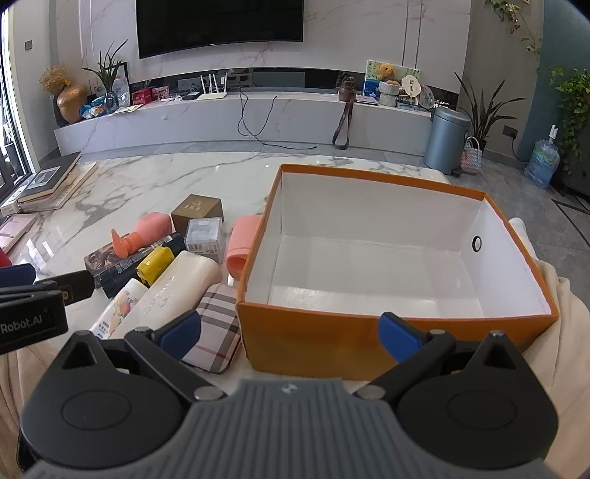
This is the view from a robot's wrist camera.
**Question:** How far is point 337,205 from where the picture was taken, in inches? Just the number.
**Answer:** 14.6

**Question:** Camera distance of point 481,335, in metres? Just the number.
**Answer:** 0.170

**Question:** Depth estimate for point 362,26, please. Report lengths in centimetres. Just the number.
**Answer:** 133.0

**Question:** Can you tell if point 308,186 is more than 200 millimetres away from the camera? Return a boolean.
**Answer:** True

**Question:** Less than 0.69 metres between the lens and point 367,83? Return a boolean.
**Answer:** False

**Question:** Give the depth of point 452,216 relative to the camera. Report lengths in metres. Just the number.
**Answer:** 0.348

